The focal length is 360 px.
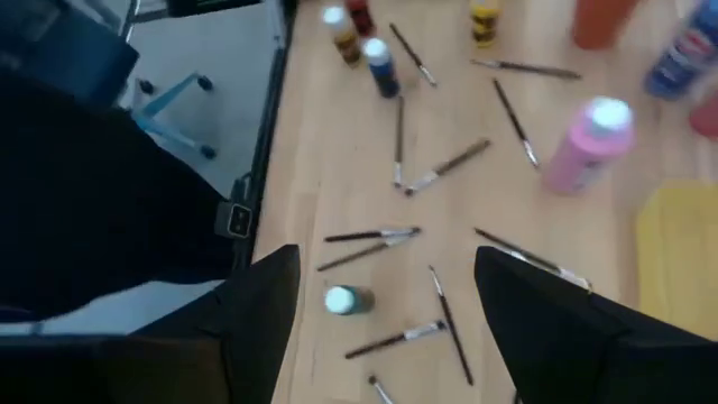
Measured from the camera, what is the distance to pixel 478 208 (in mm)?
465

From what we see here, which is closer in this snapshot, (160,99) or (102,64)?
(102,64)

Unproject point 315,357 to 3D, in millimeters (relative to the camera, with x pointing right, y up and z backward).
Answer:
(-55, -209, -480)

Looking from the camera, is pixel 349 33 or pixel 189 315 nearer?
pixel 189 315

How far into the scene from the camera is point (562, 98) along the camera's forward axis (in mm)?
468

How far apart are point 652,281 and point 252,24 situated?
197.8cm

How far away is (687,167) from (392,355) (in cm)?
40.2

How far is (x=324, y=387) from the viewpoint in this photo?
1.530ft

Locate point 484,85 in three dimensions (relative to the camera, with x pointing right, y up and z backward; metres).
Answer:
(0.176, 0.158, -0.506)

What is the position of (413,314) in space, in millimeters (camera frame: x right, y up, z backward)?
(70, -144, -455)

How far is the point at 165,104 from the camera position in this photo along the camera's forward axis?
174.5cm

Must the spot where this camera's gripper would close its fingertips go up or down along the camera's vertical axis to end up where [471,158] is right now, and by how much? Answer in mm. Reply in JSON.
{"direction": "up", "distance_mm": 73}

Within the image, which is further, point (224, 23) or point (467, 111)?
point (224, 23)

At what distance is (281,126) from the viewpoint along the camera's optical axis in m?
0.597

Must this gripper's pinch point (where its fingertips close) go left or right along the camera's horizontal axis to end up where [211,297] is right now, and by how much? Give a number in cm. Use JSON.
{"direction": "left", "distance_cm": 3.9}

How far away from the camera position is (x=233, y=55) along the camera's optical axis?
6.058ft

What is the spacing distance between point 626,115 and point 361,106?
1.144 ft

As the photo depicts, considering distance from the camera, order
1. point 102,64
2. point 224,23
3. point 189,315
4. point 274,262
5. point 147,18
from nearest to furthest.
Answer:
point 189,315, point 274,262, point 102,64, point 224,23, point 147,18

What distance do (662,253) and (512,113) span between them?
9.10 inches

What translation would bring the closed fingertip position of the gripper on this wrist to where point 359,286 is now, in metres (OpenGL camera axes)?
(-0.008, -0.097, -0.374)

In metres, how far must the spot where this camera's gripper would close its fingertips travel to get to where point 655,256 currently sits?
0.384

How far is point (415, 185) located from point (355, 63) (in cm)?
22.6

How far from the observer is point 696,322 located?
368mm

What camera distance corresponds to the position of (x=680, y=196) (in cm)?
40.1

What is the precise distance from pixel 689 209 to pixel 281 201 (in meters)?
0.508

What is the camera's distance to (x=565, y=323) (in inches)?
2.65

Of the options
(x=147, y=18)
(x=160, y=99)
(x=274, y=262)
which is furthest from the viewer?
(x=147, y=18)
